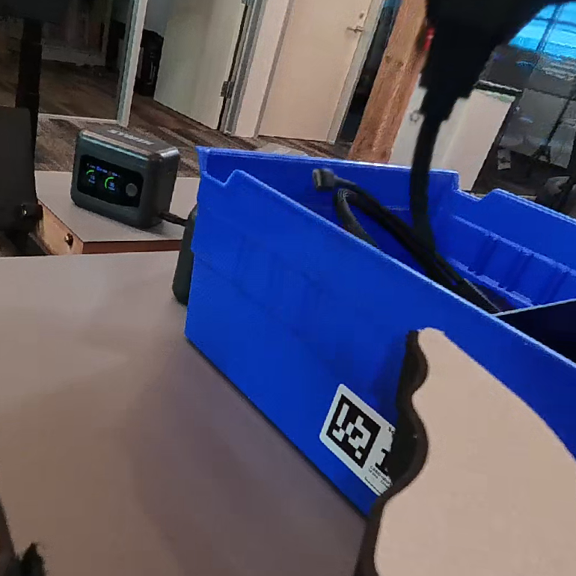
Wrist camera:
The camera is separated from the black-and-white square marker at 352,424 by 24.3cm.
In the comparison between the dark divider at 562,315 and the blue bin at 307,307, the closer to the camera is the blue bin.
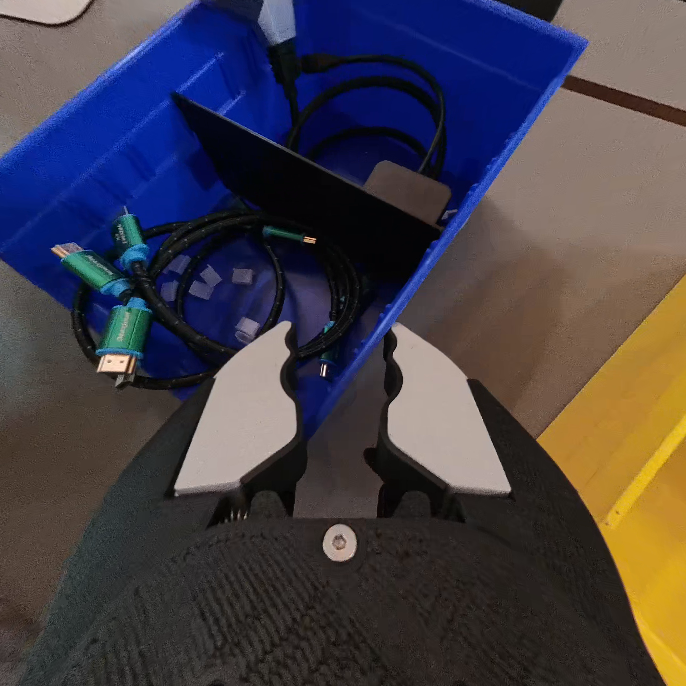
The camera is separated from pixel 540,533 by 5.5cm.
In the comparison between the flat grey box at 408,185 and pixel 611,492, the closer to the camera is pixel 611,492.
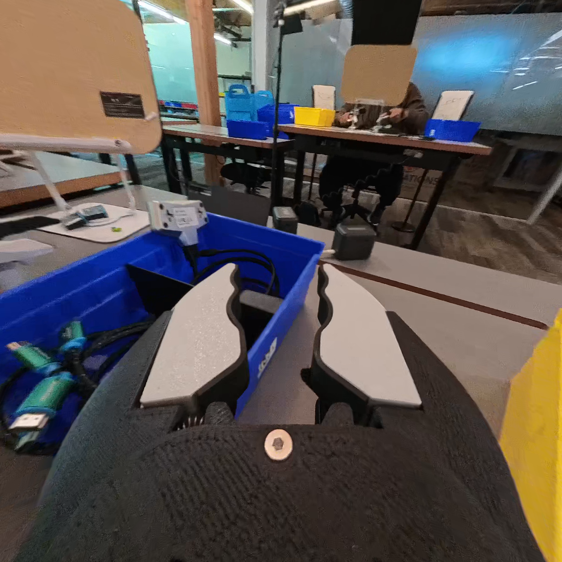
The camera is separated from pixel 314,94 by 213.2cm.
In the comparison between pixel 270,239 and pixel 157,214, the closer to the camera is pixel 157,214.
